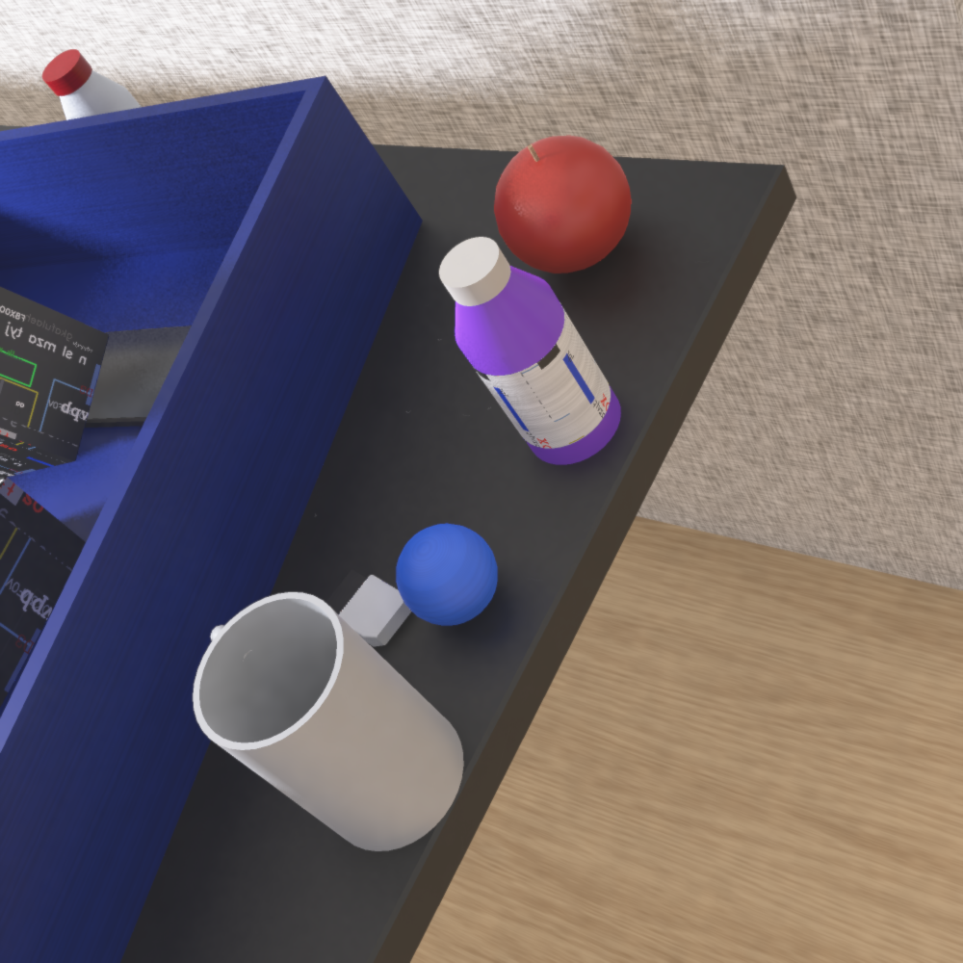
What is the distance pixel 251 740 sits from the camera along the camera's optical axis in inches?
24.18

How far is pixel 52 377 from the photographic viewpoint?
0.730 m

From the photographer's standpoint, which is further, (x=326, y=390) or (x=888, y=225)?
(x=888, y=225)

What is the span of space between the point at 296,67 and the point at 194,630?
2.493 ft

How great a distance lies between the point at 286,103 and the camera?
2.669 ft

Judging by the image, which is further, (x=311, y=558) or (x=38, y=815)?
(x=311, y=558)

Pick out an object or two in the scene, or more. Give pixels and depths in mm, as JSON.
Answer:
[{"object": "mug", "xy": [351, 737], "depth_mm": 574}, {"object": "ball", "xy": [447, 574], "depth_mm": 657}]

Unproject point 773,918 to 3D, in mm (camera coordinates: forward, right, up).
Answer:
(1458, 301, -449)

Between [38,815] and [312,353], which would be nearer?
[38,815]

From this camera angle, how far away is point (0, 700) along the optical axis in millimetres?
797

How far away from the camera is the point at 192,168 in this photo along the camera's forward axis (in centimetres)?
89.2

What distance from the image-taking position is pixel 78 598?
643 mm

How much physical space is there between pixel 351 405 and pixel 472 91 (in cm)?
49.9

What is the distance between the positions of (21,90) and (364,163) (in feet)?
3.122

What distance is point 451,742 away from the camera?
64.0 centimetres

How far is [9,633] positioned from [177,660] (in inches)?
6.05

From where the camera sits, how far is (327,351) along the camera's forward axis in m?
0.802

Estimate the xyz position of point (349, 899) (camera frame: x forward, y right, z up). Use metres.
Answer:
(0.632, -0.059, -0.187)
